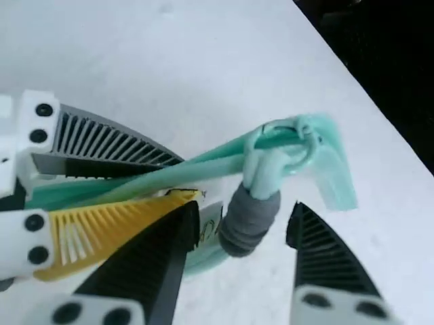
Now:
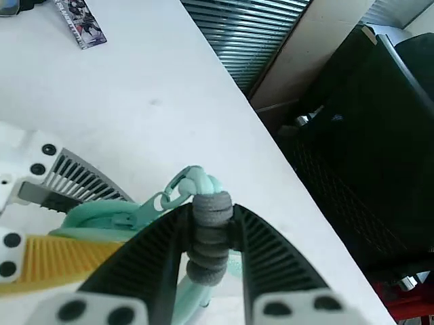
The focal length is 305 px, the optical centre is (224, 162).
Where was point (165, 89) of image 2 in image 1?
out of view
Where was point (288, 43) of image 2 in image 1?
out of view
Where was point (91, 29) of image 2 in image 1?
out of view
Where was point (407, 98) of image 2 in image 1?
out of view
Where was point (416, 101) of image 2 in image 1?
out of view
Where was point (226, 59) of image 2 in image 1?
out of view
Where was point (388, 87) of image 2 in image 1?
out of view
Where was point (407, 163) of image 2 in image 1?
out of view
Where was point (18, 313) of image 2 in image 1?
hidden
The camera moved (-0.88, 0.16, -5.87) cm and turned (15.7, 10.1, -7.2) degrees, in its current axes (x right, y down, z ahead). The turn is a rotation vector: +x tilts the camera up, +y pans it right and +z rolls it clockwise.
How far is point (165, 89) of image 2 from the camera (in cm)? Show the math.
Match in image 1: out of view, so can't triangulate
Depth ≈ 49.0 cm
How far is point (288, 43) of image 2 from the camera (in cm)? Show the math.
Match in image 1: out of view, so can't triangulate
Depth ≈ 100.3 cm
